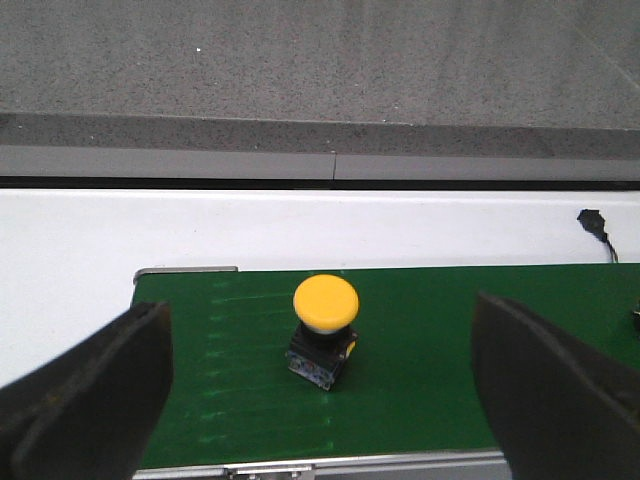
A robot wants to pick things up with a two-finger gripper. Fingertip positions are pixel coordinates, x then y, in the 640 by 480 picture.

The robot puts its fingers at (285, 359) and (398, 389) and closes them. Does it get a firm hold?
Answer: No

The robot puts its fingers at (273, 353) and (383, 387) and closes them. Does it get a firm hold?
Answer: No

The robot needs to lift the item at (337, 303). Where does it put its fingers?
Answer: [[275, 322], [371, 333]]

